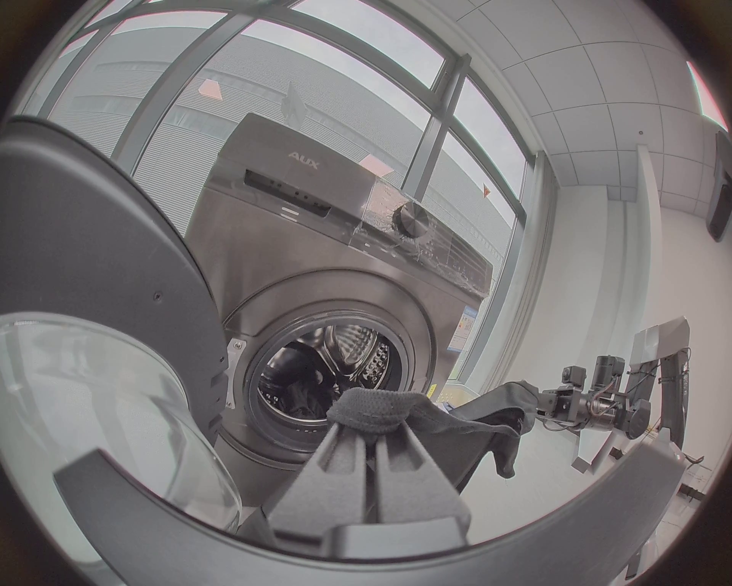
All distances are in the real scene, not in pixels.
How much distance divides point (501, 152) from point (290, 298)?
2334 mm

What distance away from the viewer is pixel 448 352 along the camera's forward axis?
1.419 ft

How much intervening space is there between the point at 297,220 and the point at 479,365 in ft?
6.754

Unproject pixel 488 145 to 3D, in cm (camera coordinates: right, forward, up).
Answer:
(111.9, 135.6, 134.1)

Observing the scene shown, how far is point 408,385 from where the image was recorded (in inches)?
16.28

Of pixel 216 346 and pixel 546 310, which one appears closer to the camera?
pixel 216 346

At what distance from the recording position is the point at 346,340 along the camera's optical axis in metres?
0.668

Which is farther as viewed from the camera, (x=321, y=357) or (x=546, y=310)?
(x=546, y=310)

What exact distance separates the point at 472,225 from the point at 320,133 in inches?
52.51

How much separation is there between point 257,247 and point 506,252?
91.70 inches

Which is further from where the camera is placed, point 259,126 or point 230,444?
point 230,444

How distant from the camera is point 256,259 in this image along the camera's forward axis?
236 millimetres

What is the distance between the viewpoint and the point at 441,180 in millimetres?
1237

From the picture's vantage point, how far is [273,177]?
20.8cm

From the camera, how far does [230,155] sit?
180 millimetres

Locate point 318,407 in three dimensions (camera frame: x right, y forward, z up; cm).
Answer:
(-13.5, 50.4, -32.7)

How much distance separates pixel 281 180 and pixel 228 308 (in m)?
0.181

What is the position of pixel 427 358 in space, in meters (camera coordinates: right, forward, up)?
(0.135, 0.414, -0.147)

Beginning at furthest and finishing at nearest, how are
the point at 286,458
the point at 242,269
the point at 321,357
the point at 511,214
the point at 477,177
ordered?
1. the point at 511,214
2. the point at 477,177
3. the point at 321,357
4. the point at 286,458
5. the point at 242,269

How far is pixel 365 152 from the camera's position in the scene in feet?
3.381

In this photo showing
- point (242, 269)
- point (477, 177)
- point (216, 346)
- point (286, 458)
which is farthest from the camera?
point (477, 177)

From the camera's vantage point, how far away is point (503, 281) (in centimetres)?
180.1

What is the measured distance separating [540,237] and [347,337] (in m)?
2.288
